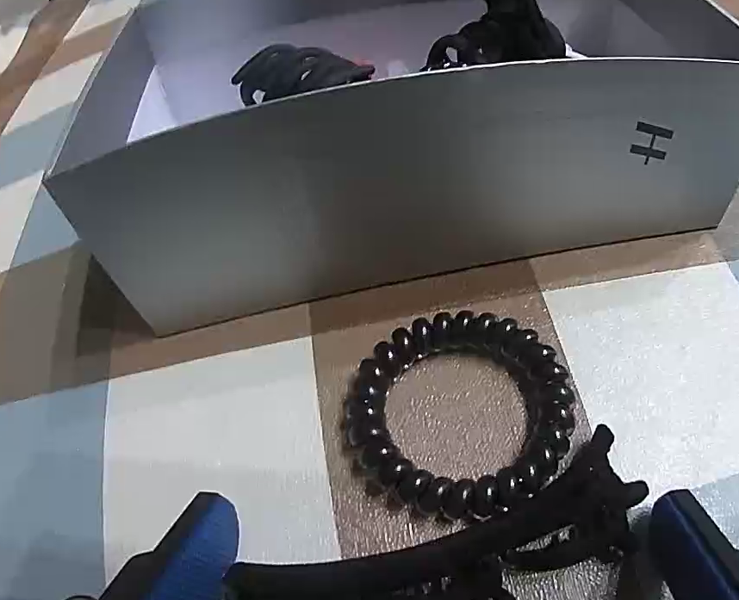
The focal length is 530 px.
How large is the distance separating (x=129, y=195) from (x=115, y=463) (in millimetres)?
71

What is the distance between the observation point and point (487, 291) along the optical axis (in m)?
0.14

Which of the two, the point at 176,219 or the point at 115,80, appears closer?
the point at 176,219

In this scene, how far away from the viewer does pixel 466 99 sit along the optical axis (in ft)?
0.33

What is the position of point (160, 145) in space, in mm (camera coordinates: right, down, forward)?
(-43, -31, 98)

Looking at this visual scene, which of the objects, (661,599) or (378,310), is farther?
(378,310)

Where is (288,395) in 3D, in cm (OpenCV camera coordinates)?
(-2.1, 2.4, 13.3)

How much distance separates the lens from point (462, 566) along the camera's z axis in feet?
0.32

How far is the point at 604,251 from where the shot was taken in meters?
0.15

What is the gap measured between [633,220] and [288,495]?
12.0cm

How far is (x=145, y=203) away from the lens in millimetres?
109

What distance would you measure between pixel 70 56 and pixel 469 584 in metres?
0.39

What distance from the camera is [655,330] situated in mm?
128

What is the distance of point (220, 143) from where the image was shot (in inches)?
3.98

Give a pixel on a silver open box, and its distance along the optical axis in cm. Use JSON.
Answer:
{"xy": [406, 196], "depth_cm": 12.2}

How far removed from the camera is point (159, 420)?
13.4 cm

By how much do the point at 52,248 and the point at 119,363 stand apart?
74mm

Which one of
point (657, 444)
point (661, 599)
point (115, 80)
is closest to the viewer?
point (661, 599)

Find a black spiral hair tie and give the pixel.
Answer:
(456, 416)
